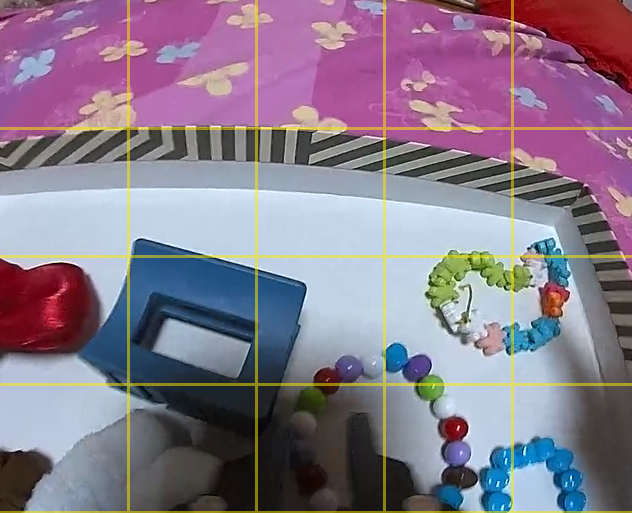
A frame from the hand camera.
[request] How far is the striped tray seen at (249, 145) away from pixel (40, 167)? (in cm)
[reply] 11.1 cm.
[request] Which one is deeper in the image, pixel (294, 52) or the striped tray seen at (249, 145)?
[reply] Pixel (294, 52).
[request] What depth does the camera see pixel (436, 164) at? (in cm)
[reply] 18.9 cm.
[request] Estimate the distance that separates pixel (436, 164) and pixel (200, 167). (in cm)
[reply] 10.9 cm.
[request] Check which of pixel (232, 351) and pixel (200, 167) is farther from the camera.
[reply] Pixel (200, 167).
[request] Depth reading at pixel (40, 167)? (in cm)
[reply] 17.8 cm.
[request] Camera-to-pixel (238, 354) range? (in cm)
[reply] 15.0 cm.
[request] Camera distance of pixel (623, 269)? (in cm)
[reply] 15.8 cm.
